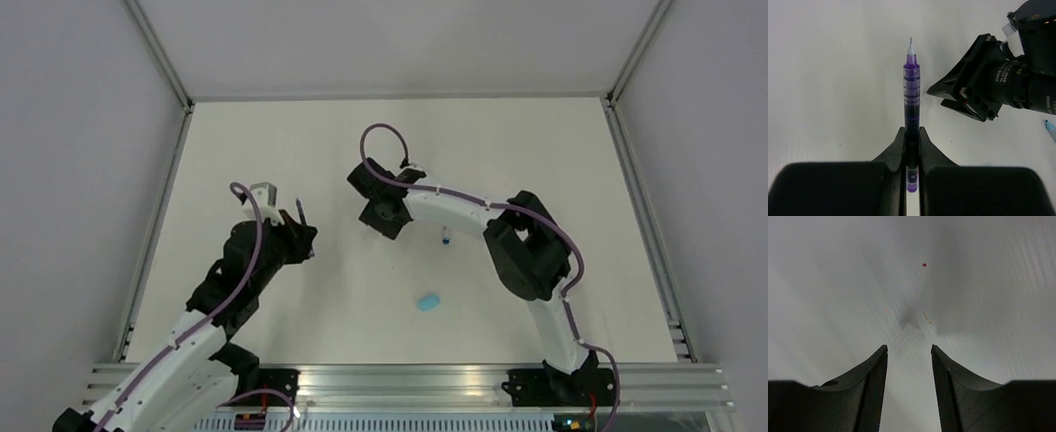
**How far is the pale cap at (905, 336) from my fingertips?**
2.6 centimeters.

